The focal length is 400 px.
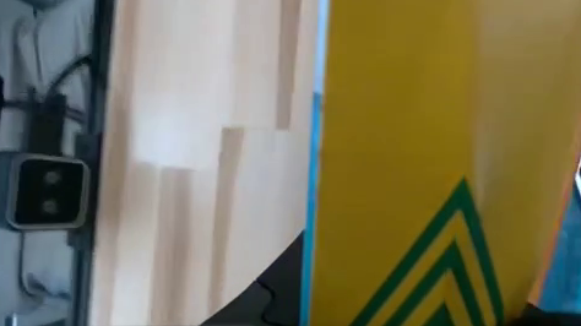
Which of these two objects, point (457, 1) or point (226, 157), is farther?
point (226, 157)

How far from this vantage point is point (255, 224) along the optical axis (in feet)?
0.72

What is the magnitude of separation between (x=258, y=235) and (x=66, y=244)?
5.91 inches

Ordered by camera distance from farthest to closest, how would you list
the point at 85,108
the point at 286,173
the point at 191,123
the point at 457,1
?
the point at 85,108 > the point at 191,123 > the point at 286,173 > the point at 457,1

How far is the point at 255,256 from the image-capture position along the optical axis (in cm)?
21.9

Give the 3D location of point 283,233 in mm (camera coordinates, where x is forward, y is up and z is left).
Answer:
(213, -38, 3)

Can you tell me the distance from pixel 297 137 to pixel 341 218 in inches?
6.51

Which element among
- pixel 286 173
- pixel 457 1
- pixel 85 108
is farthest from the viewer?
pixel 85 108

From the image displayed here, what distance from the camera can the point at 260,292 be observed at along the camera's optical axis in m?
0.07

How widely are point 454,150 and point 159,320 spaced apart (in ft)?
0.79

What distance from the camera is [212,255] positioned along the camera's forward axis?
23.1cm

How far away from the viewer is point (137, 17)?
0.916ft

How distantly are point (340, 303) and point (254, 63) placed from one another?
7.79 inches

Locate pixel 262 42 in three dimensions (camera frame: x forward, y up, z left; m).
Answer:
(0.231, 0.069, 0.015)

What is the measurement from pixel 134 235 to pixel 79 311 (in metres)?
0.07

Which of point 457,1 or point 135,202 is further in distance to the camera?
point 135,202

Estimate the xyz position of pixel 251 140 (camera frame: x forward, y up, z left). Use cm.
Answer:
(22.8, 1.3, 2.2)

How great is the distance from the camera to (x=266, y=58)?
229 millimetres

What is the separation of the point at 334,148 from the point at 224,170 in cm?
18.9

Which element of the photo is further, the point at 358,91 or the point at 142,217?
the point at 142,217

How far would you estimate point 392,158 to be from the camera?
5.1 centimetres

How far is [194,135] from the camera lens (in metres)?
0.25

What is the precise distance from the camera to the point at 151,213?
0.842 ft
